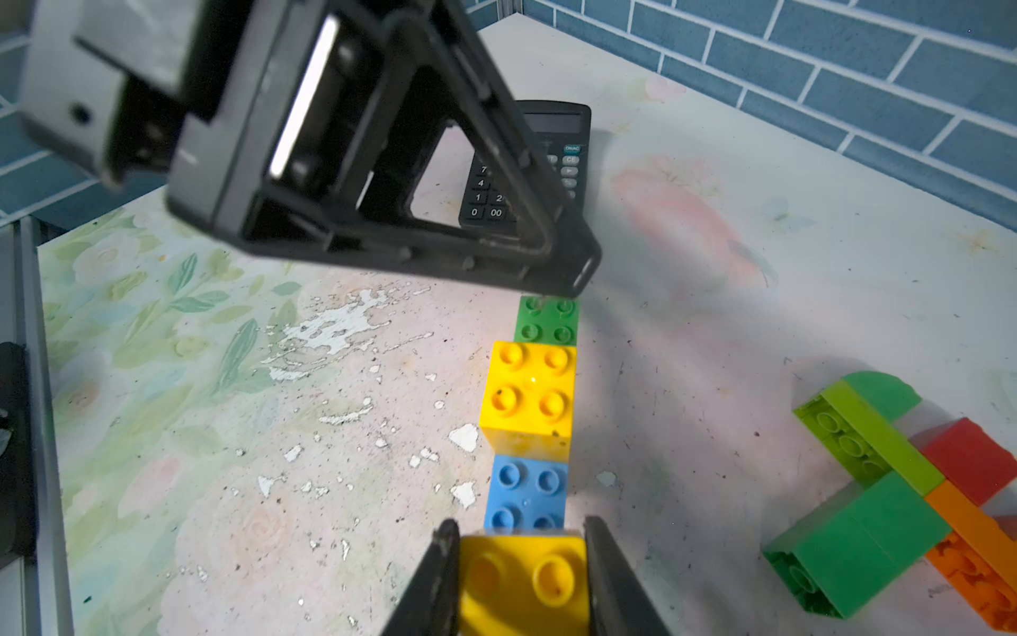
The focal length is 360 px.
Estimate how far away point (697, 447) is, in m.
0.245
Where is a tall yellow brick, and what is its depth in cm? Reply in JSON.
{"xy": [528, 396], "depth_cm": 12.2}
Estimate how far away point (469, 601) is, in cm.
7.9
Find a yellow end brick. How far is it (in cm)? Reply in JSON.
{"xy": [523, 591], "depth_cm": 7.9}
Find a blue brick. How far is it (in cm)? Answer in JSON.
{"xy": [526, 491], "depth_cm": 12.6}
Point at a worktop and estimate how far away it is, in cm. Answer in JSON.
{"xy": [220, 468], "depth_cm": 26.1}
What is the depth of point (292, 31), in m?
0.061
